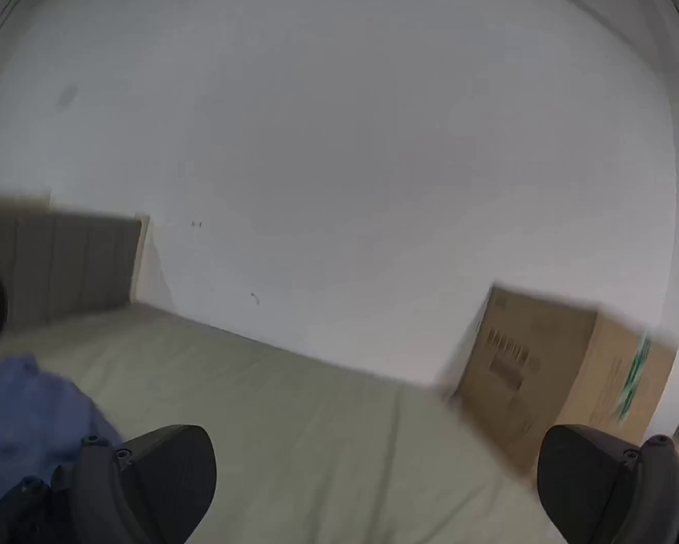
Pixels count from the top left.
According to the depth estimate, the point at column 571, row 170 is one hundred two centimetres from the camera.
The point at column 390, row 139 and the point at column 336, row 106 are twenty-six centimetres apart.
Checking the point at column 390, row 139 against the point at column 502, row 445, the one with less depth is the point at column 502, row 445.
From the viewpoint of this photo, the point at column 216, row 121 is one hundred nine centimetres away.
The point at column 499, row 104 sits one hundred three centimetres from the camera.
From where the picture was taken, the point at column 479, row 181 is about one hundred six centimetres away.
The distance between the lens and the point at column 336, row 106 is one hundred seven centimetres.
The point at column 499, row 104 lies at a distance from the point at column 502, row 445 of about one hundred thirty-five centimetres.
